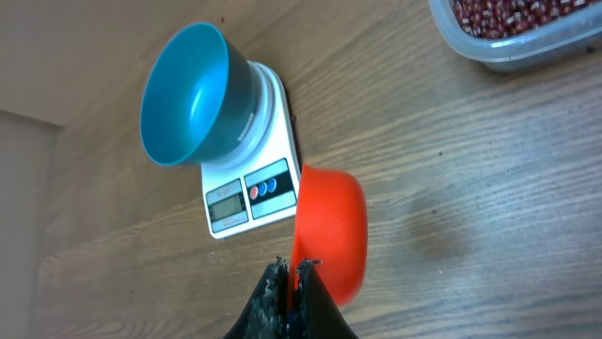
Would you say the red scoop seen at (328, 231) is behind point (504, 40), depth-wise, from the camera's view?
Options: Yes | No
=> No
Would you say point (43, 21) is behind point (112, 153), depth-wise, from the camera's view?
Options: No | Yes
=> No
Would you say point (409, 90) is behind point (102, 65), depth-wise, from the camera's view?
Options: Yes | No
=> No
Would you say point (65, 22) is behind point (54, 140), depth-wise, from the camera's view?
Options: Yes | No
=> No
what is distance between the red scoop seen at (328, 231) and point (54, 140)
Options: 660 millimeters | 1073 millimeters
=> 1073 millimeters
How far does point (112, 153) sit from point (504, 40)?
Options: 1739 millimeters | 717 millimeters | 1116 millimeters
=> 717 millimeters
